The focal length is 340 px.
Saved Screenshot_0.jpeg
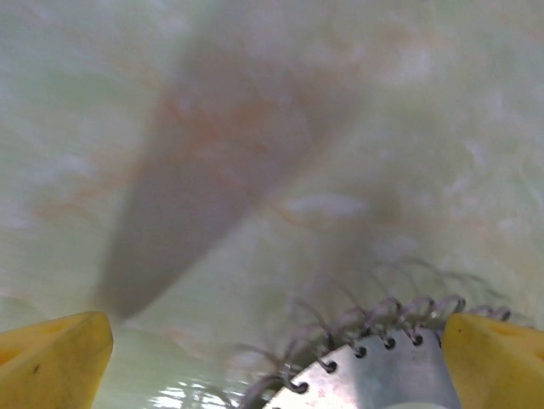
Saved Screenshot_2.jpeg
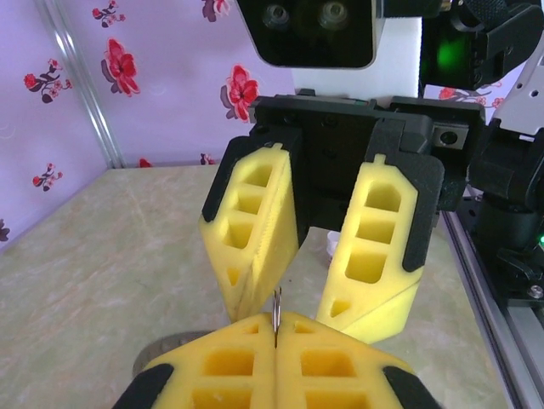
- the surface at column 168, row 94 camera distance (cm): 74.2
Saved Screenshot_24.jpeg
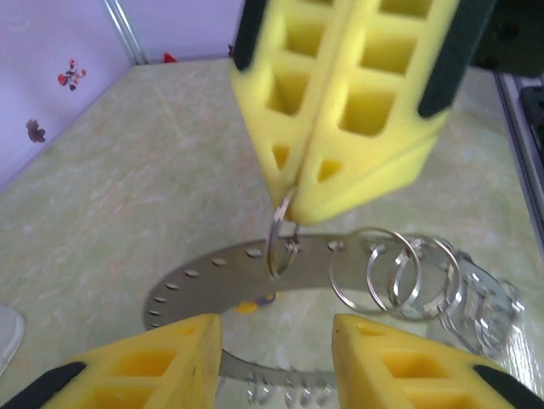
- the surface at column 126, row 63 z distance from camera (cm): 77.5
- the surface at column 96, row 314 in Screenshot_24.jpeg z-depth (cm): 33.4
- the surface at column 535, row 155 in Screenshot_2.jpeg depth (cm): 31.0
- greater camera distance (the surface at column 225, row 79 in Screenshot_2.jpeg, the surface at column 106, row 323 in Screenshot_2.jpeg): surface at column 225, row 79 in Screenshot_2.jpeg
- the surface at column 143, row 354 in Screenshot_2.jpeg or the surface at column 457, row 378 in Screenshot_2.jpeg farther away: surface at column 143, row 354 in Screenshot_2.jpeg
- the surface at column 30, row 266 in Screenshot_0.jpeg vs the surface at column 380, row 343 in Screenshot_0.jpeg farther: surface at column 380, row 343 in Screenshot_0.jpeg
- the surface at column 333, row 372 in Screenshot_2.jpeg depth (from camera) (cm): 7.3
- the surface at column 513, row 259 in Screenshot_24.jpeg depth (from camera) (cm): 28.9
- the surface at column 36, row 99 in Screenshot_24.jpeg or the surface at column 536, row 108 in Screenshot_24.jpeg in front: surface at column 536, row 108 in Screenshot_24.jpeg
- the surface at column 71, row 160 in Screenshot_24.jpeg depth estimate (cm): 54.1
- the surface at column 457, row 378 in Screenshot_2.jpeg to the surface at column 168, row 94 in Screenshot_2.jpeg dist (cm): 72.0
